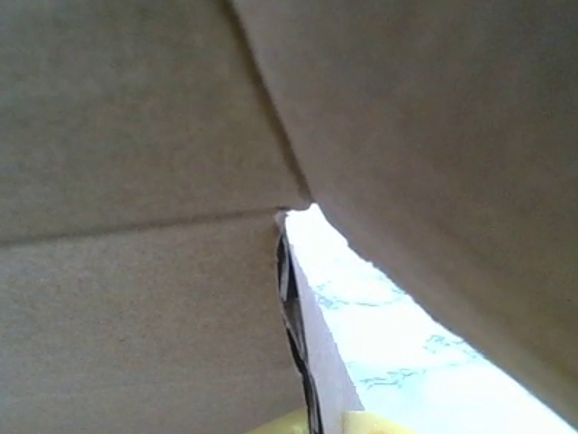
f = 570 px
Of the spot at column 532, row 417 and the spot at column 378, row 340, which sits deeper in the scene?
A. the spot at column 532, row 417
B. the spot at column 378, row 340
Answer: B
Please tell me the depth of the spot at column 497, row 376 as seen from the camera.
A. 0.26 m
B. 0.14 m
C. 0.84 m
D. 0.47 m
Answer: A
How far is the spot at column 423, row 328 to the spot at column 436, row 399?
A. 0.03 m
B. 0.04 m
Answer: B
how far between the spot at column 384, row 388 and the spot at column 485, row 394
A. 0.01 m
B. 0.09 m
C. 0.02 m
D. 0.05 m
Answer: D
